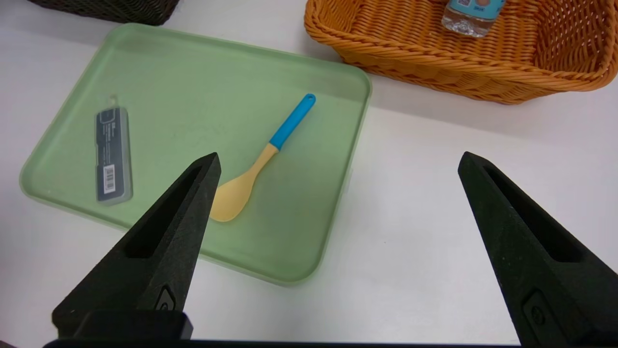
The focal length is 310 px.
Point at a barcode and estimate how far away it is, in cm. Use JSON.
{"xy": [109, 179], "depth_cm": 35.9}
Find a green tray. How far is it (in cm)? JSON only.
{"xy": [193, 82], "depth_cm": 41.4}
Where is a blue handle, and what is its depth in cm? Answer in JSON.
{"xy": [293, 123], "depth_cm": 36.1}
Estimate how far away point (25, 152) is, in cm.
40.3
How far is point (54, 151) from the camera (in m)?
0.397
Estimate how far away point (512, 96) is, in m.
0.333
